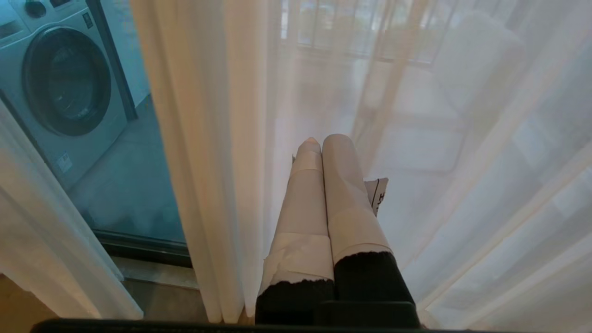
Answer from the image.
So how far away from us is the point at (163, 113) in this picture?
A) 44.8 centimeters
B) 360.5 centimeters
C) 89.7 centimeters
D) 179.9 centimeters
A
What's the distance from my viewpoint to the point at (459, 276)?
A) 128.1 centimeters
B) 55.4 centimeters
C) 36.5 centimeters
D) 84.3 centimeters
D
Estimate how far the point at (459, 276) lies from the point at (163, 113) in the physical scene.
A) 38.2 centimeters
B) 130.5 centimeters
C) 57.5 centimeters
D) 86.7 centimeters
D
